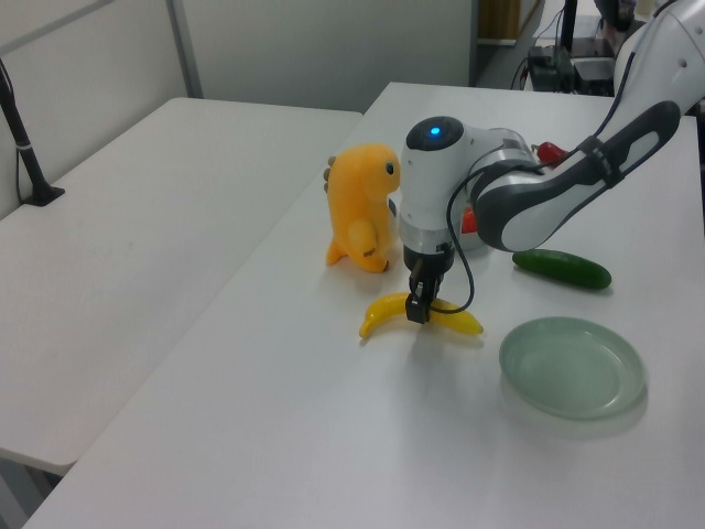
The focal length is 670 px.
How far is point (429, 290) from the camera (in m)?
1.005
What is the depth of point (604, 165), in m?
0.769
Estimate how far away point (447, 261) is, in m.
0.960
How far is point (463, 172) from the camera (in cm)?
84.5
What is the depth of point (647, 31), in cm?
77.8
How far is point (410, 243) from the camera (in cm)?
92.5
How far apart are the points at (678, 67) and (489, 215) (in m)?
0.262
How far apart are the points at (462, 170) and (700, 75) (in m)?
0.284
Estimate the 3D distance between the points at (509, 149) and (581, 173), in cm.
10.6
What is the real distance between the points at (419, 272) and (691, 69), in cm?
42.3
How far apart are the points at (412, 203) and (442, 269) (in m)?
0.135
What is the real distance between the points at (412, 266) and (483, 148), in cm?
20.8
